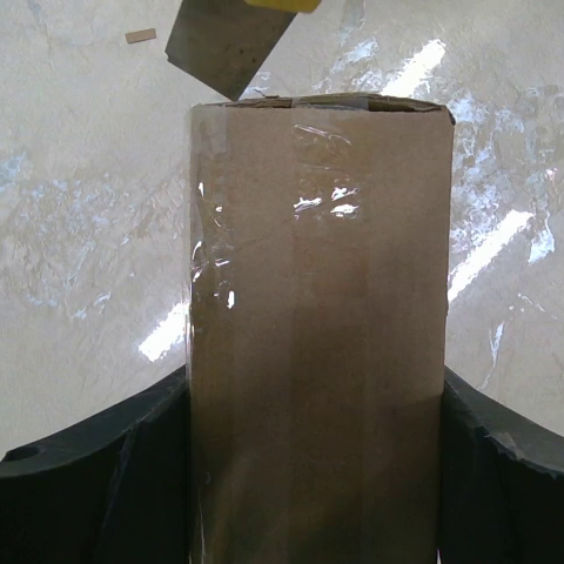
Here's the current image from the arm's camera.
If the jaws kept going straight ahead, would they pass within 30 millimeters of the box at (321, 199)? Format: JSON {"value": false}
